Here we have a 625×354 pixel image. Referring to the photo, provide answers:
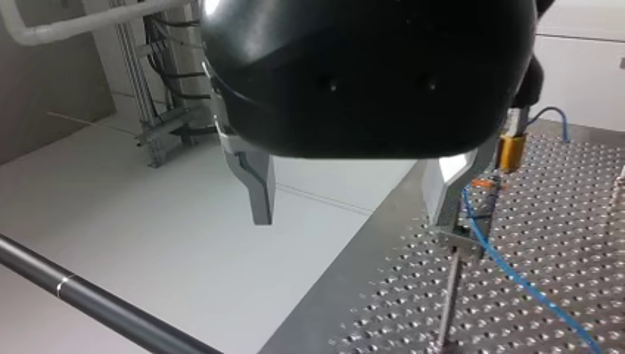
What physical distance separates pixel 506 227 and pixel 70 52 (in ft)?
8.107

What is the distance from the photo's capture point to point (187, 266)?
1.530 metres

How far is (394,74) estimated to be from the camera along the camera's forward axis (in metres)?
0.079

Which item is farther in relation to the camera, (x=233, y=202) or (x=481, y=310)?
(x=233, y=202)

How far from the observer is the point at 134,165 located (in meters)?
2.130

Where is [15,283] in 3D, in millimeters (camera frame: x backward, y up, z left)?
(-1539, -333, 1031)

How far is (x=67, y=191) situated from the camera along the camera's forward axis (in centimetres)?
196.9

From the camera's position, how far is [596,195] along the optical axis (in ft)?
1.817

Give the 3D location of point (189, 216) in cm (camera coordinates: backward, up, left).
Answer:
(-177.3, -11.6, 50.1)

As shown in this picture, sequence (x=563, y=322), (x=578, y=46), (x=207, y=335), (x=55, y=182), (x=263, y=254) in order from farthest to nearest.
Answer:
(x=55, y=182) > (x=263, y=254) > (x=207, y=335) > (x=578, y=46) > (x=563, y=322)

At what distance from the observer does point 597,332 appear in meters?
0.382

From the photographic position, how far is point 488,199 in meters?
0.288

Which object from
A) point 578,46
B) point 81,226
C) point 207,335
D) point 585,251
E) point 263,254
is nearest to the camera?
point 585,251

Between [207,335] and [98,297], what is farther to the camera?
[207,335]

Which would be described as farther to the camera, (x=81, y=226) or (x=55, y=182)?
(x=55, y=182)

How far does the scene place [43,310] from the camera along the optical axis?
4.697 feet

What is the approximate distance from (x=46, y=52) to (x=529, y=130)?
2325mm

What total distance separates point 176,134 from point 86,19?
0.741 metres

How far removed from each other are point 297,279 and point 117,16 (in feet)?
3.685

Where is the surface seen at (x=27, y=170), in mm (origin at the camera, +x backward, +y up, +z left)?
(-2137, 78, 1373)

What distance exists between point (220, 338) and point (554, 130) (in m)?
1.004

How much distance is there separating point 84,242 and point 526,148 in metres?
1.558

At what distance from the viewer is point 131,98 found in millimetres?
2523
